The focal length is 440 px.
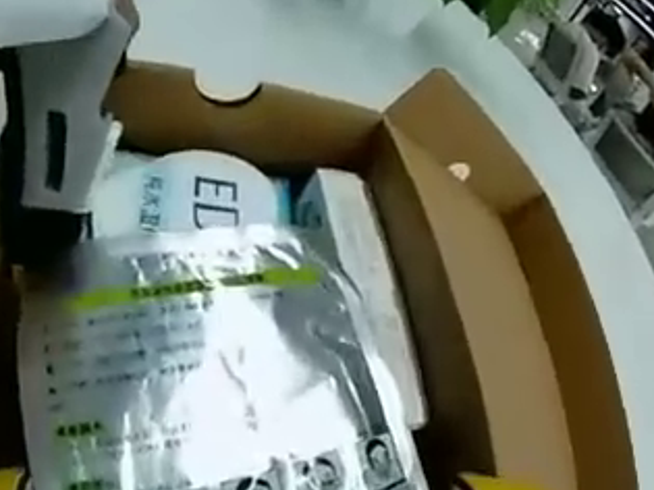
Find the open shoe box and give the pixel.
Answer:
(530, 297)

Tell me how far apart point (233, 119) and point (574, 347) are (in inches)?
9.17

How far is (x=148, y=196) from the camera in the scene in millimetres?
150

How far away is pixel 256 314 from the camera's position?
13.2 centimetres

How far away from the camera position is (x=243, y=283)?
0.449 feet

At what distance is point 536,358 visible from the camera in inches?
8.39

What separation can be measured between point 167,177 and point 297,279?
2.54 inches

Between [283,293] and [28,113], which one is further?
[283,293]

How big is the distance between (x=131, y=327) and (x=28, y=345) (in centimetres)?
3.2

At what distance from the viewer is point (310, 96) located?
7.18 inches

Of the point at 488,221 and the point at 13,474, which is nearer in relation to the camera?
the point at 13,474

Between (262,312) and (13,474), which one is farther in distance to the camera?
(262,312)

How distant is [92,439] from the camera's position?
93 millimetres

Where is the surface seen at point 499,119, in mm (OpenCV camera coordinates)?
(242, -171, 553)

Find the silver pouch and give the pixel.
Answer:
[221,461]

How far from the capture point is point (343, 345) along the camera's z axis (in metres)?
0.142

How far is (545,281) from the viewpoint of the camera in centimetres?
26.5

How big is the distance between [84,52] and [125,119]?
65 mm

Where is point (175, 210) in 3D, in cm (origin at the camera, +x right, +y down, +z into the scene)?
(-5.4, -1.3, 15.2)
